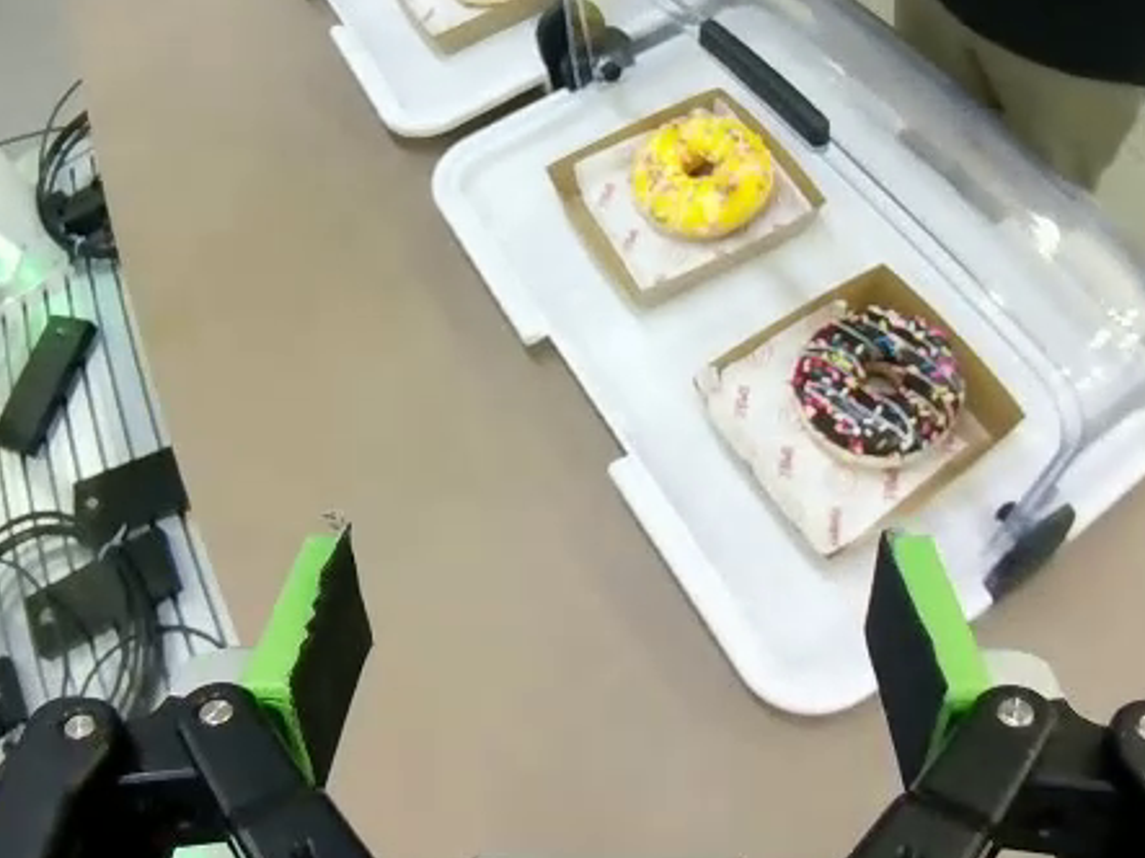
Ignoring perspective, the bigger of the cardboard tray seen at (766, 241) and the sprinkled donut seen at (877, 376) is the cardboard tray.
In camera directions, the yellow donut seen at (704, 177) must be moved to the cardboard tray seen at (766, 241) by 1 in right, 2 in down and 2 in back.
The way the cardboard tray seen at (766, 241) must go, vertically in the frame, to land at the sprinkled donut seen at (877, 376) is down.
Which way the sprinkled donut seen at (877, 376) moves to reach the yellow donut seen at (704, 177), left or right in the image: left.
